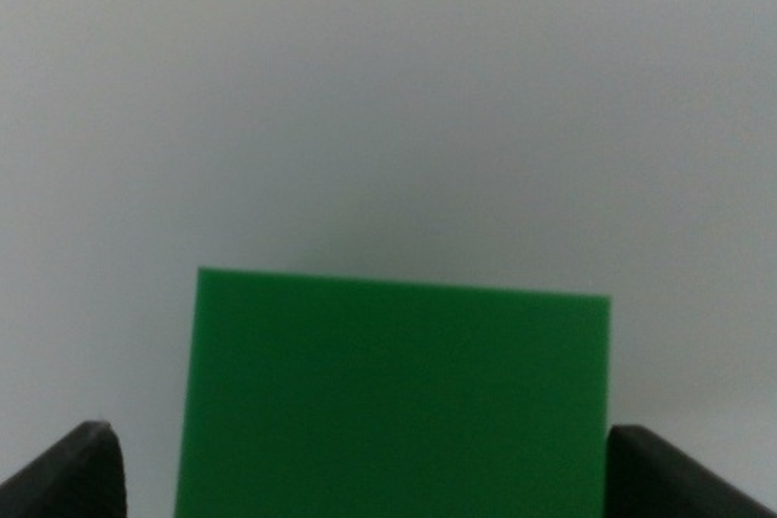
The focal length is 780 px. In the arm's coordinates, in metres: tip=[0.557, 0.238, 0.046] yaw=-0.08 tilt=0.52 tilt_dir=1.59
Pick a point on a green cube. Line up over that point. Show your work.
Green cube: pixel (398, 428)
Going straight down, the gripper lands at: (361, 479)
Offset right in the image ≈ 0.004 m
Offset up in the image ≈ 0.008 m
Image right, in the arm's axes = (cos(yaw), sin(yaw)) = (cos(-0.08), sin(-0.08)) = (0.997, -0.080)
Image up, in the arm's axes = (-sin(yaw), cos(yaw)) = (0.080, 0.997)
Move = offset right × image right + offset up × image up = 0.004 × (0.997, -0.080) + 0.008 × (0.080, 0.997) = (0.005, 0.008) m
Target = tip + move = (0.557, 0.238) + (0.005, 0.008) = (0.562, 0.246) m
Distance to move = √(0.005² + 0.008²) = 0.009 m
Lined up before the move (within 0.02 m)? 0.009 < 0.02, so yes
